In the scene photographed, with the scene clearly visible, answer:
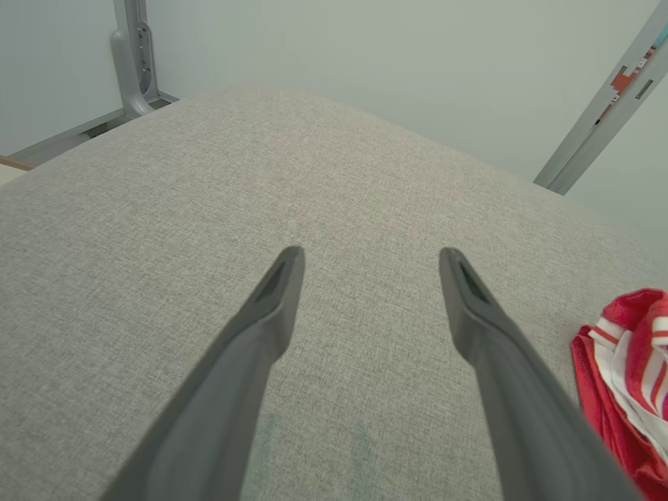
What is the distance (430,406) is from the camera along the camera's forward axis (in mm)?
186

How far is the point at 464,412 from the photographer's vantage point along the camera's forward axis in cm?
18.7

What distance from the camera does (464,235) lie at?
0.938ft

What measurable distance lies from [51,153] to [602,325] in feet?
3.05

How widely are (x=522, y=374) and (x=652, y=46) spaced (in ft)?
2.44

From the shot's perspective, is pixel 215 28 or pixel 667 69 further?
pixel 215 28

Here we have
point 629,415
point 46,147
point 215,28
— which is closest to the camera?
point 629,415

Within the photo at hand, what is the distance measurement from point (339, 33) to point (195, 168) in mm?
548

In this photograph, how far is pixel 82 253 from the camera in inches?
8.40

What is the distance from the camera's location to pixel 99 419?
161mm

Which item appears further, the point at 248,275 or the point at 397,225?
the point at 397,225

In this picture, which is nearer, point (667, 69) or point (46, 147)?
point (667, 69)

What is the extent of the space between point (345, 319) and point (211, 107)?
29.0 cm

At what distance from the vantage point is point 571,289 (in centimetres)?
26.6

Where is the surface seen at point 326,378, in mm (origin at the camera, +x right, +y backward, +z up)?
(-4, -187, -69)

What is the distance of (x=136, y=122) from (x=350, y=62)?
0.50 m

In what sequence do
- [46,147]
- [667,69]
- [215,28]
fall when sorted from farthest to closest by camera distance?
[215,28], [46,147], [667,69]

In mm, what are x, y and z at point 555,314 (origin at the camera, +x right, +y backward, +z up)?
(168, -244, -49)

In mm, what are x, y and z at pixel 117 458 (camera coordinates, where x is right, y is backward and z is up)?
(-94, -153, -91)

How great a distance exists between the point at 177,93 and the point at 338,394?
97.7 cm

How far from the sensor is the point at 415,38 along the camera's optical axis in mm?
617

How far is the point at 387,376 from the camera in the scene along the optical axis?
19.2 centimetres

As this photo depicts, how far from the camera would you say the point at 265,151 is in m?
0.32
